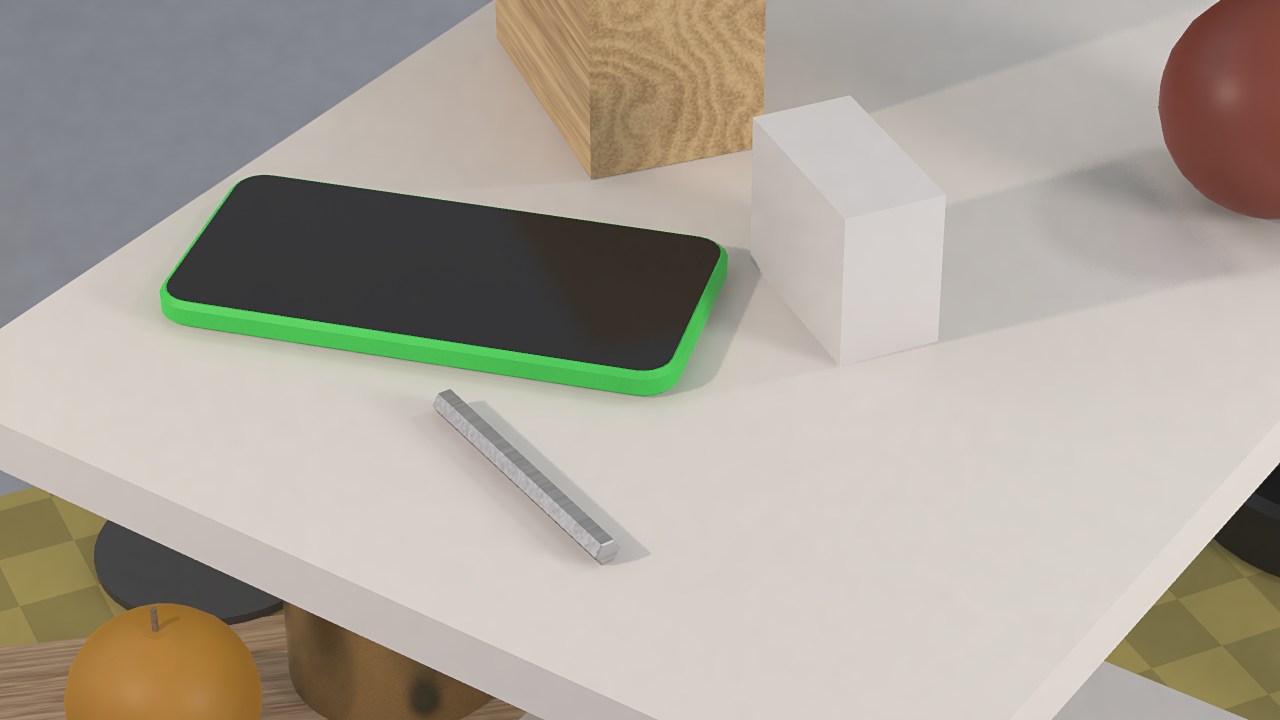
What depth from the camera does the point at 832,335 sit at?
2.931ft

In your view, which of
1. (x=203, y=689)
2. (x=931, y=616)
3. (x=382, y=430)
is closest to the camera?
(x=931, y=616)

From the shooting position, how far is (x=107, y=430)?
871 mm

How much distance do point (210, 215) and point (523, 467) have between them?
0.162 m

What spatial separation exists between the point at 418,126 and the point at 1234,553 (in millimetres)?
482

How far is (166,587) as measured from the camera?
1.323 metres

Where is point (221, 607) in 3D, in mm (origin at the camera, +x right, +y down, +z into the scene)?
(-166, 98, 1313)

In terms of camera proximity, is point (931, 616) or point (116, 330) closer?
point (931, 616)

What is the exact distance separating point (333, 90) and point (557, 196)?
2.026 m

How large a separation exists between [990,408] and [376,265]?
176mm

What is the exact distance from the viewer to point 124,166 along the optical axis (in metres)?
2.861

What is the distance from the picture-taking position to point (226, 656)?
47.42 inches

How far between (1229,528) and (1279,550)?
24mm

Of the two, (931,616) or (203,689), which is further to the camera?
(203,689)

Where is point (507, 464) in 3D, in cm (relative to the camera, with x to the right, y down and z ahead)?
(-3.4, 2.7, 84.9)

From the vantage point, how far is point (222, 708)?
1.196 m

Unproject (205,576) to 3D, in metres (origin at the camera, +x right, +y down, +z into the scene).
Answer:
(-0.174, 0.087, 1.329)

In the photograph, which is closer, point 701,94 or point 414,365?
point 414,365

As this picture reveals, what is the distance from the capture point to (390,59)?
9.882 ft

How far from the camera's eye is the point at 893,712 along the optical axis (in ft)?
2.549

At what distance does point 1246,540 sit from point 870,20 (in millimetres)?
373

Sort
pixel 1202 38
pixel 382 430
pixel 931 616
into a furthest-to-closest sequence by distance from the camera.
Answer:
pixel 1202 38, pixel 382 430, pixel 931 616

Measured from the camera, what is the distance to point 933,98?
101.1 centimetres
